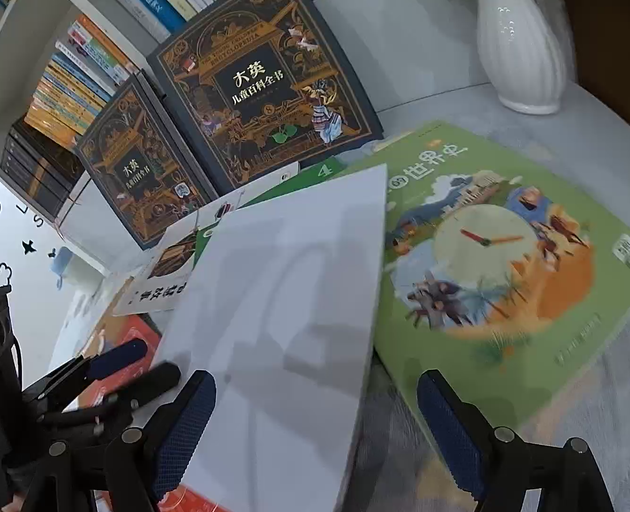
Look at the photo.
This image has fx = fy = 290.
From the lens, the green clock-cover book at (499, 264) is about 131 mm away.
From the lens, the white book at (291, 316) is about 155 mm away.
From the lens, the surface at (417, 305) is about 140 mm away.
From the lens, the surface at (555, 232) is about 123 mm away.
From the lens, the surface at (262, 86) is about 268 mm away.
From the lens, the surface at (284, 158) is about 313 mm away.
